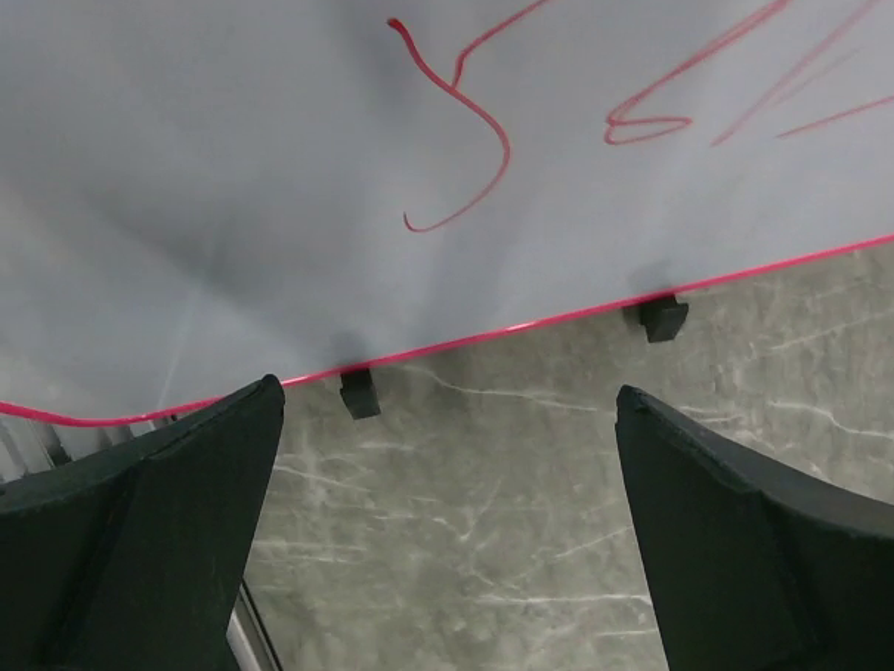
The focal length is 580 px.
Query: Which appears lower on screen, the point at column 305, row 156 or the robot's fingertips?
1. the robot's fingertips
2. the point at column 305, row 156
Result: 1. the robot's fingertips
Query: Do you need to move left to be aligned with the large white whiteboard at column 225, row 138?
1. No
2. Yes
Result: 2. Yes
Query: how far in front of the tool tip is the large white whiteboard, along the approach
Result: 0.3 in.
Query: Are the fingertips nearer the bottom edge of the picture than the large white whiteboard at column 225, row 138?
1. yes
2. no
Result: 1. yes
